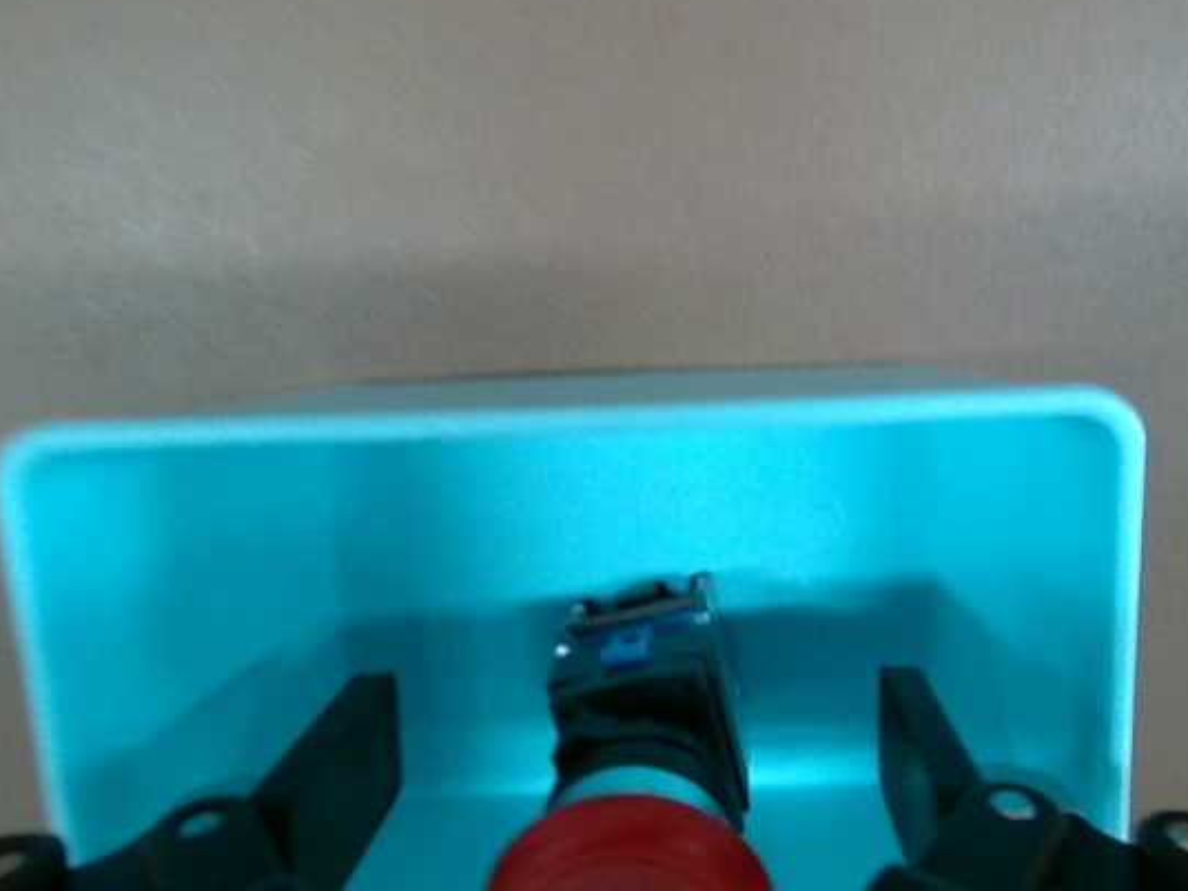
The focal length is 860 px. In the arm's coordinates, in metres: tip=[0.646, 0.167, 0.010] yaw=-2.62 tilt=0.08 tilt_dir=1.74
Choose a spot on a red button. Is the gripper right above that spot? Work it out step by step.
Red button: pixel (608, 841)
Spot straight below the gripper: (650, 643)
Gap right in the image ~ 0.001 m
Gap up in the image ~ 0.009 m, after correcting for the viewing angle (in raw pixels, the point is below the landing spot)
Image right, in the arm's axes = (cos(yaw), sin(yaw)) = (cos(-2.62), sin(-2.62)) = (-0.867, -0.498)
Image up, in the arm's axes = (-sin(yaw), cos(yaw)) = (0.498, -0.867)
Move = gap right * image right + gap up * image up = 0.001 * (-0.867, -0.498) + 0.009 * (0.498, -0.867) = (0.004, -0.008) m
Goal = tip + move = (0.646, 0.167) + (0.004, -0.008) = (0.650, 0.159) m
Length of the move = sqrt(0.004**2 + (-0.008)**2) = 0.009 m
Lined up (within 0.02 m)? 0.009 < 0.02, so yes
